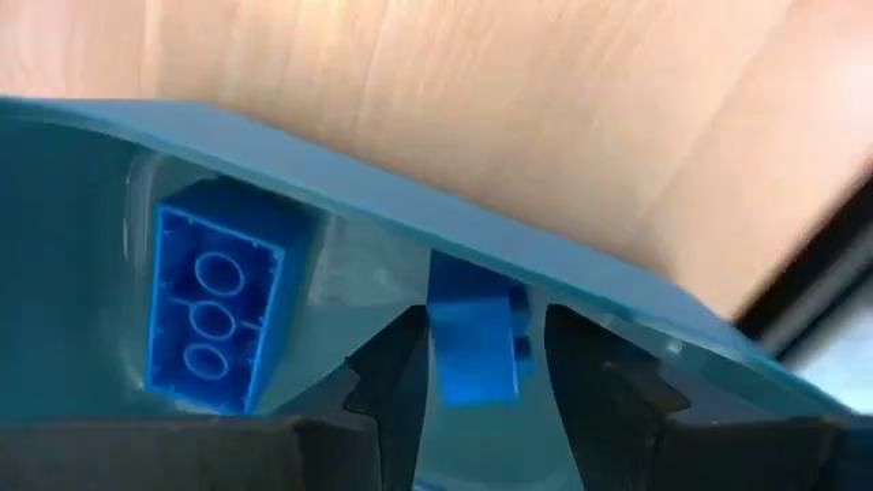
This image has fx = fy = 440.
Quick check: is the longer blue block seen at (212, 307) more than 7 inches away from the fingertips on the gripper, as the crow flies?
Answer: nope
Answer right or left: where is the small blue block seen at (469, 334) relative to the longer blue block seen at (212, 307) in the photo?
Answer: right
